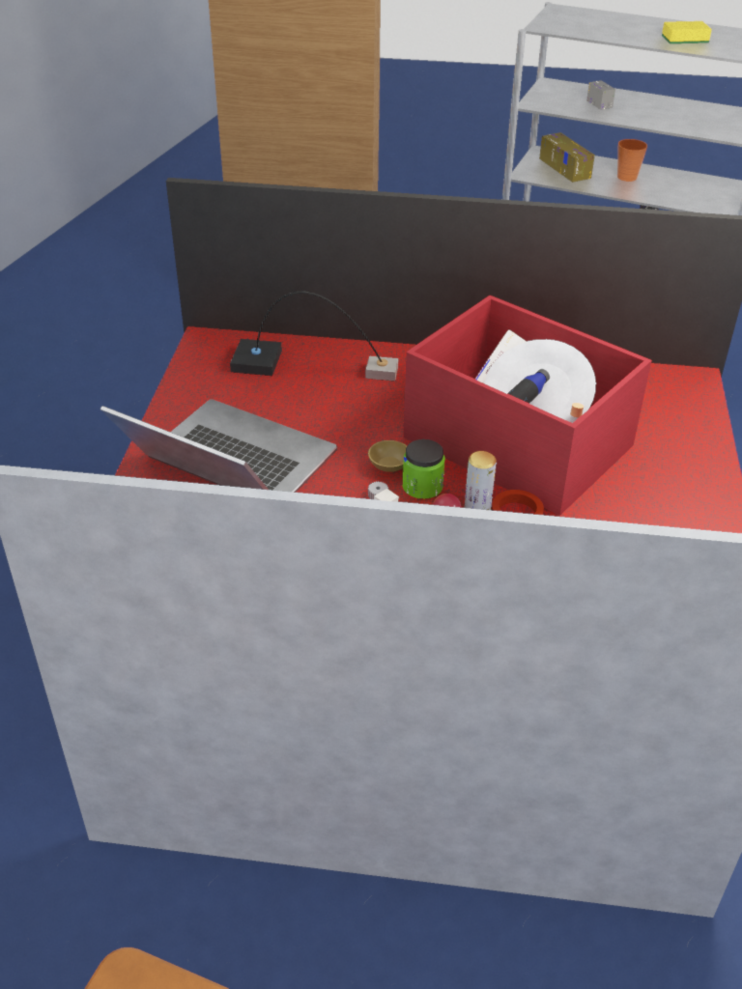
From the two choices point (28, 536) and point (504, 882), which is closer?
point (28, 536)

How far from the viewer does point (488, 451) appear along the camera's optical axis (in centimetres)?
219.0

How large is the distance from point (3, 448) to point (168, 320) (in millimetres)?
869

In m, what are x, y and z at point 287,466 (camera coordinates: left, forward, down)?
(0.174, 2.238, -0.057)

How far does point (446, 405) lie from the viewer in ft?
7.217

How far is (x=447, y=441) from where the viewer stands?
225.5 cm

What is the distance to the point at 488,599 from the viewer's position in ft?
5.528

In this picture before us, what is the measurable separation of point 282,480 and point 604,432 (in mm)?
659

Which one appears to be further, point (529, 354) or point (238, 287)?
point (238, 287)

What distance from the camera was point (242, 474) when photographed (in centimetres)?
203.2

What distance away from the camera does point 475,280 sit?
249.0 centimetres

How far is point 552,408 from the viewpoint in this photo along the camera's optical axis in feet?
7.195

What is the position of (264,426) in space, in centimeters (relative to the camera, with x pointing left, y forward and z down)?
(23.4, 234.5, -14.9)

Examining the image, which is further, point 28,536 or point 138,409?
point 138,409

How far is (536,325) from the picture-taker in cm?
231.8

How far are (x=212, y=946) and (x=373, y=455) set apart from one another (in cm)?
104.5

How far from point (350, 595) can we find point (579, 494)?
26.49 inches
